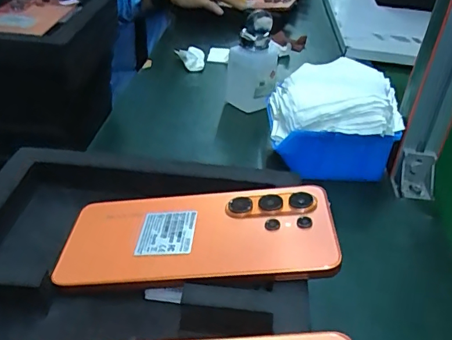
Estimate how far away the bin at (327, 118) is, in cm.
51.2
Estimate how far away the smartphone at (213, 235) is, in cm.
29.1
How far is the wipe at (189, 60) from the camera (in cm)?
77.1
